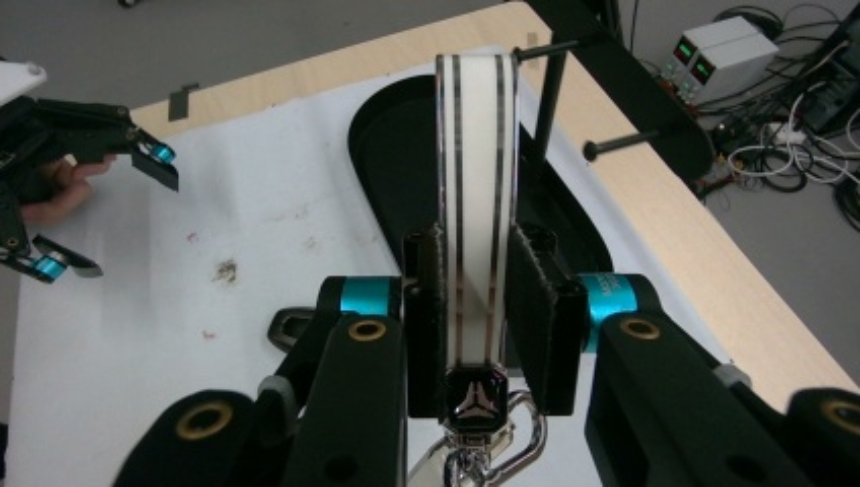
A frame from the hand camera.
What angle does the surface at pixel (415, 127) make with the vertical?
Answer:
88 degrees
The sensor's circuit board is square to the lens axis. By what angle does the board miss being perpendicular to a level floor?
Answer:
61 degrees
